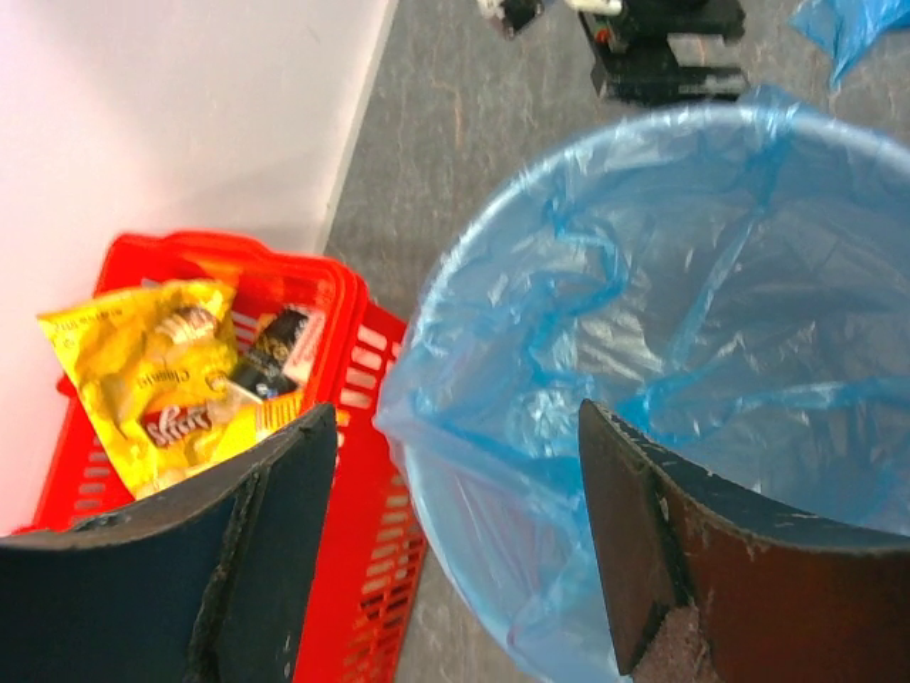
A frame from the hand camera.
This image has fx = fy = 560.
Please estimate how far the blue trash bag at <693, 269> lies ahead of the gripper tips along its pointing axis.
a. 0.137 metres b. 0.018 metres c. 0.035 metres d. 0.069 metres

a

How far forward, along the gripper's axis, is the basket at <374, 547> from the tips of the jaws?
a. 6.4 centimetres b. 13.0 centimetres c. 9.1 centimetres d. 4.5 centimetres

c

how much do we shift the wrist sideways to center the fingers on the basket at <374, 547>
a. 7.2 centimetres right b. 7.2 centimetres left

b

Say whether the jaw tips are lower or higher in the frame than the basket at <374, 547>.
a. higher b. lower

a

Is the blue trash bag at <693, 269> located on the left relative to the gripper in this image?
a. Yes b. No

b

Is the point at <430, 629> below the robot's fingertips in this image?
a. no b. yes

b

